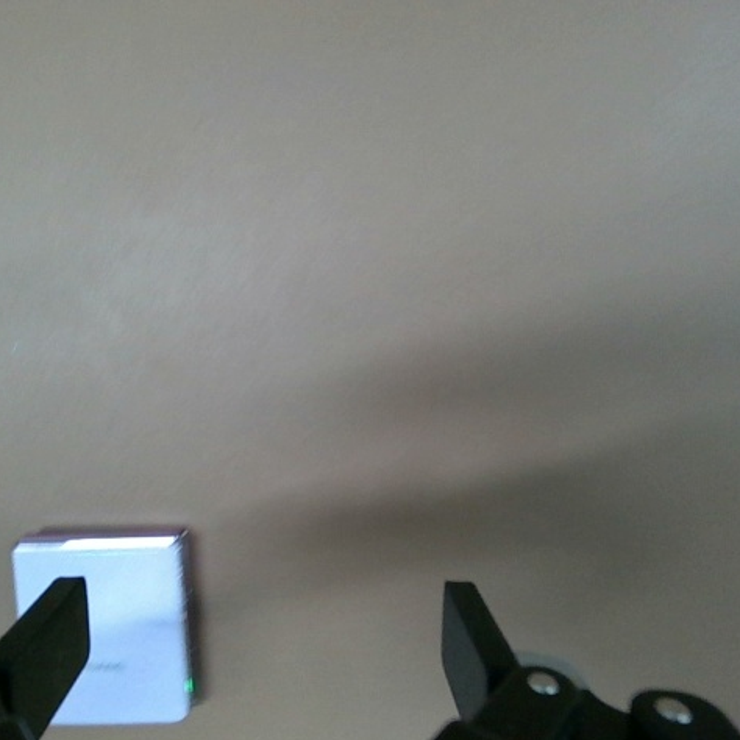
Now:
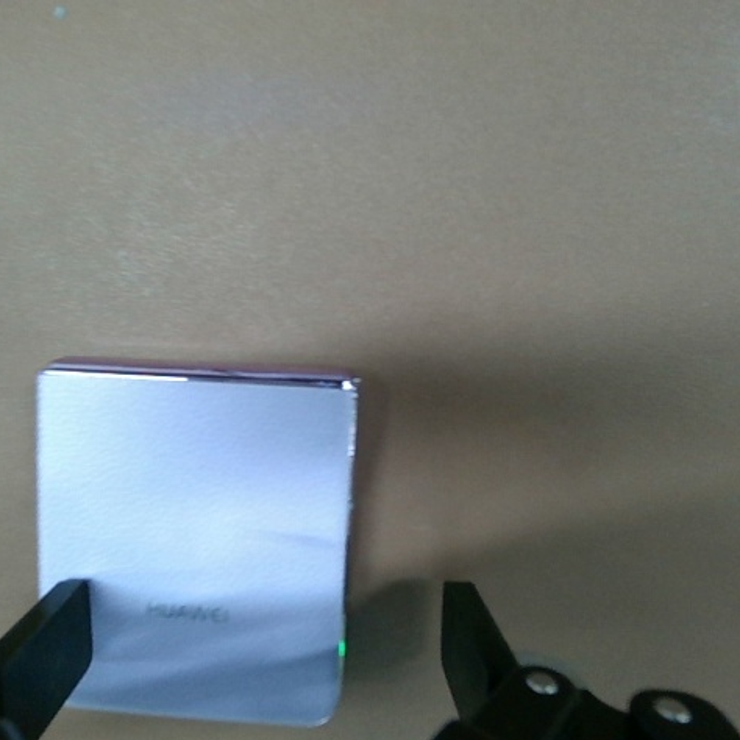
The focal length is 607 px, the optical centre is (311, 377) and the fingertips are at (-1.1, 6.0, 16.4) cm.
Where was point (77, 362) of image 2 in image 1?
[40, 536]
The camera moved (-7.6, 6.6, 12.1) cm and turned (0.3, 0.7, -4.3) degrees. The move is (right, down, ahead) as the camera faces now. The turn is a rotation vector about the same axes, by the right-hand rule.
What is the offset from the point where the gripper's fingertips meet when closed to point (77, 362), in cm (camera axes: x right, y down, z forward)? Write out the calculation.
Same point in image 1: (40, 536)
Lens distortion: small
Corrected for the turn = (40, 536) rotated by (-0.3, -0.7, 4.3) degrees = (19, 519)
Disparity in y = 519 - 362 = 157 px
Pixels from centre = 519 - 377 = 142 px
Depth = (focal length * move down - pixels from centre * move ahead) / disparity = (607 * 6.6 - 142 * 12.1) / 157 = (4006.2 - 1718.2) / 157 = 2288 / 157 = 14.6 cm
Right of the camera = (x - centre x) * depth / focal length = (77 - 311) * 14.6 / 607 = -5.6 cm
Down from the camera = (y - centre y) * depth / focal length = (362 - 377) * 14.6 / 607 = -0.4 cm
From the fingertips = (right, down, depth) - fingertips = (-5.6, -0.4, 14.6) - (-1.1, 6.0, 16.4) = (-4.5, -6.4, -1.8) cm
Would the fingertips close on that exact spot? no
